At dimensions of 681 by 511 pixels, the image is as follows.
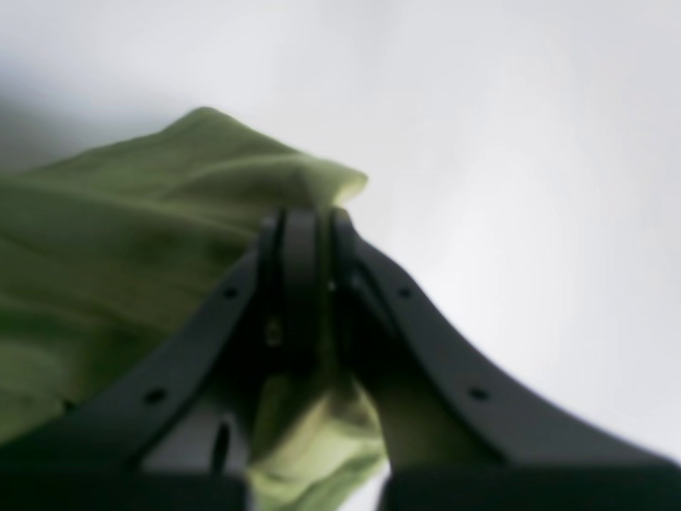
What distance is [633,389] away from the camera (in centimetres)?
29.7

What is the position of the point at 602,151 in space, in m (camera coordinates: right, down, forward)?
(0.189, -0.075, 0.291)

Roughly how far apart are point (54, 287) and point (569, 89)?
0.33 metres

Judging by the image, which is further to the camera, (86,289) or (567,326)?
(567,326)

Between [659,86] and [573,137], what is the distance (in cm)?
8.6

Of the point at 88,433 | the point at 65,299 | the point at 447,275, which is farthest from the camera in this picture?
the point at 447,275

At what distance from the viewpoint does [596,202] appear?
290mm

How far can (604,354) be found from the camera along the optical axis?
0.950 ft

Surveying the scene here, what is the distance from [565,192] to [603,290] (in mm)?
76

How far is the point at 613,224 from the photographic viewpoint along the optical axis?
292 millimetres

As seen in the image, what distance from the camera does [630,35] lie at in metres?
0.30

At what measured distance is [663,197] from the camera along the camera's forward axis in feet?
0.99

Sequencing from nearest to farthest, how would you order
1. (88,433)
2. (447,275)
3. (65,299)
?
(88,433) → (65,299) → (447,275)

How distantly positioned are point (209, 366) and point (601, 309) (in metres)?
0.31

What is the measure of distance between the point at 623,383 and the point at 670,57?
0.25 m

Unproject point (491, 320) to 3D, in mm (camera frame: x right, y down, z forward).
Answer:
(102, 44, 269)

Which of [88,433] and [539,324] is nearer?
[88,433]

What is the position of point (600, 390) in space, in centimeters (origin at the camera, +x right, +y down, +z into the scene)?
(18.7, 9.8, 29.0)

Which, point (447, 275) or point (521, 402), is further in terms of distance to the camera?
point (447, 275)

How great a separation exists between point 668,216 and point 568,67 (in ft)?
0.44

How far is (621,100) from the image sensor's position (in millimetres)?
294

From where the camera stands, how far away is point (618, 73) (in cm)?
29.4

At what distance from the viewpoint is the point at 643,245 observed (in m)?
0.30
